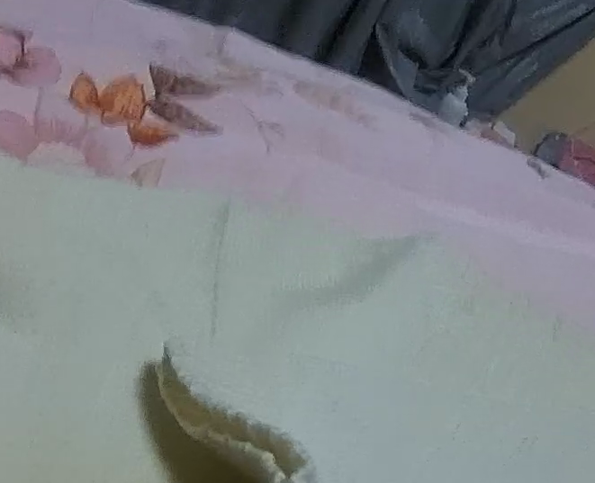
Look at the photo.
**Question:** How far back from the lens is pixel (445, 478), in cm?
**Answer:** roughly 19.0 centimeters

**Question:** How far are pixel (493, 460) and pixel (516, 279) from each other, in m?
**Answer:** roughly 0.126 meters

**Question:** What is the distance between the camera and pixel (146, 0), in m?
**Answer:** roughly 1.374 meters

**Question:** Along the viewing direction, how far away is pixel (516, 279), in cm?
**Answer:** roughly 31.2 centimeters

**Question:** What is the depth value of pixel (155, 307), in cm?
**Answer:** roughly 19.6 centimeters

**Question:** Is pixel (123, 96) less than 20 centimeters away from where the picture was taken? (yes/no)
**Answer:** no

